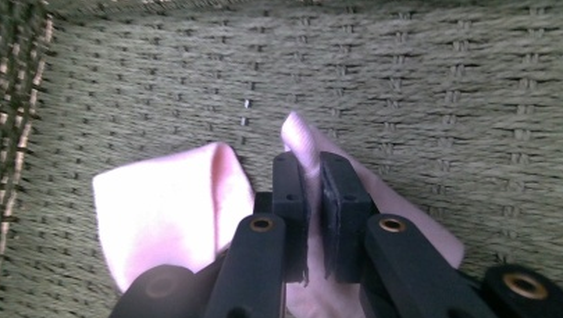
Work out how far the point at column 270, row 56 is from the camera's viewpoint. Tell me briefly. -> Approximately 16.8 cm.
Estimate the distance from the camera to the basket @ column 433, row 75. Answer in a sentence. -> Its depth is about 13.8 cm.
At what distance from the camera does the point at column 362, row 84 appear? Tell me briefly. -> Maybe 14.9 cm.
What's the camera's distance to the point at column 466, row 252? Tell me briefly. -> Roughly 12.8 cm from the viewpoint.
